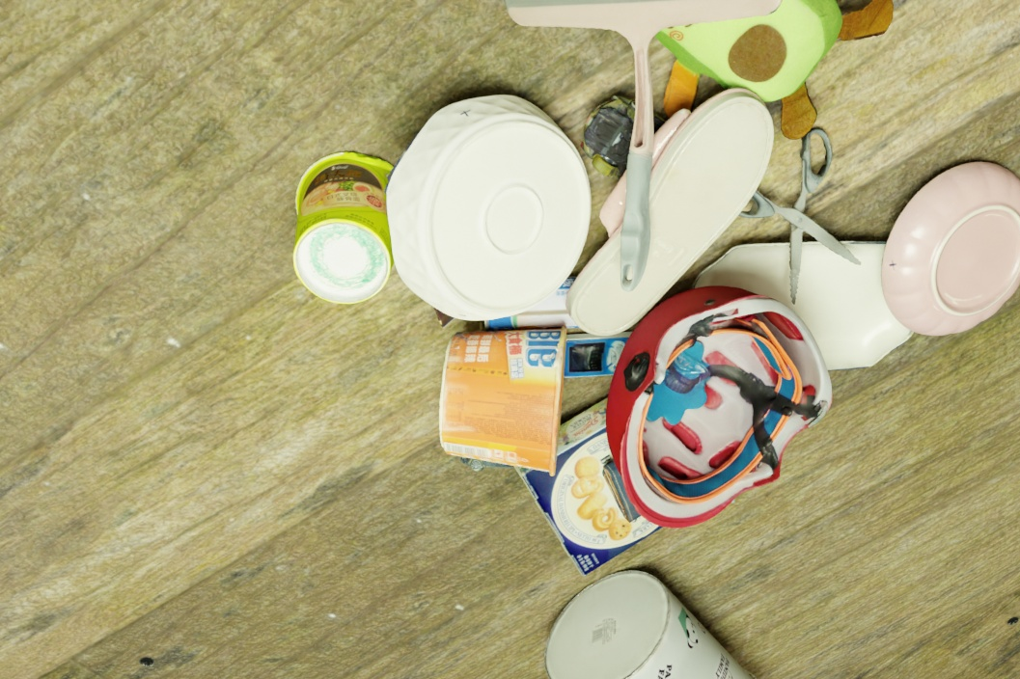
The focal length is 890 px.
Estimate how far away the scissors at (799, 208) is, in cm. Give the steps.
Edge pixels: (818, 127), (793, 304)
Physical span across the line of sight ≈ 17.8 cm
Apparent span = √((818 - 793)² + (304 - 127)²) = 179 px
Distance from the camera = focal length · physical span / apparent span = 890 · 17.8 / 179 = 88.5 cm
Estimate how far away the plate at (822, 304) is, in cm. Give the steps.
Edge pixels: (694, 286), (881, 286)
Physical span across the line of sight ≈ 20.3 cm
Apparent span = 881 - 694 = 187 px
Distance from the camera = focal length · physical span / apparent span = 890 · 20.3 / 187 = 96.6 cm
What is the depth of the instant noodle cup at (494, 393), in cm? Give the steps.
Edge pixels: (502, 330), (502, 464)
Physical span across the line of sight ≈ 13.3 cm
Apparent span = 464 - 330 = 134 px
Distance from the camera = focal length · physical span / apparent span = 890 · 13.3 / 134 = 88.3 cm
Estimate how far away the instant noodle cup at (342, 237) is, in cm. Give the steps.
Edge pixels: (345, 152), (344, 304)
Physical span across the line of sight ≈ 13.7 cm
Apparent span = √((345 - 344)² + (304 - 152)²) = 152 px
Distance from the camera = focal length · physical span / apparent span = 890 · 13.7 / 152 = 80.2 cm
